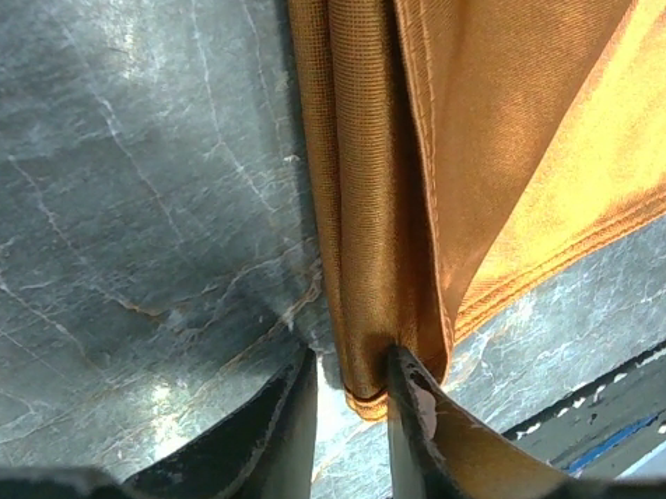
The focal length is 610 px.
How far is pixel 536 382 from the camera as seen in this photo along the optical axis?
240 millimetres

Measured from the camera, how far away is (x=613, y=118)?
0.176 metres

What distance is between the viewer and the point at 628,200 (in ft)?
0.670

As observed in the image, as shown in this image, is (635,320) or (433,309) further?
(635,320)

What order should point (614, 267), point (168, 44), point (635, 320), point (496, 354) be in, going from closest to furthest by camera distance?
point (168, 44) < point (496, 354) < point (614, 267) < point (635, 320)

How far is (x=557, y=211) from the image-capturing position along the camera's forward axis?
0.182m

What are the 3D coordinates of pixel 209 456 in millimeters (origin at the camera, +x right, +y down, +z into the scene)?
(-17, 28, 81)

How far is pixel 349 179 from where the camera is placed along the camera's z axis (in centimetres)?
12.3

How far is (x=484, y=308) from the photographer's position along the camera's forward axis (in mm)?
180

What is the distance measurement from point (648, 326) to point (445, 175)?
7.82 inches

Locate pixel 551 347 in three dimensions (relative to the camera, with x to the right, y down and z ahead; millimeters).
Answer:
(86, 38, 231)

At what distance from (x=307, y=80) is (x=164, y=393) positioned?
0.234 feet

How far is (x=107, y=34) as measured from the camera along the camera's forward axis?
90 mm

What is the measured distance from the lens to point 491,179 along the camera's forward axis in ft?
0.494

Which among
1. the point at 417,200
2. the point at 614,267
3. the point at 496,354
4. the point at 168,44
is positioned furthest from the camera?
the point at 614,267

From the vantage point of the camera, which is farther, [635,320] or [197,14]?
[635,320]

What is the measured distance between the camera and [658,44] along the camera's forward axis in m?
0.172

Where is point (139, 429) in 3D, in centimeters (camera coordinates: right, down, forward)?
(-4.2, 3.9, 13.0)

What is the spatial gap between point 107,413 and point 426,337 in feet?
0.266

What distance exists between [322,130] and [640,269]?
0.182 meters

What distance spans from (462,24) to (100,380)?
0.102 m

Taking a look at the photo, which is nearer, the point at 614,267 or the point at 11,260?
the point at 11,260
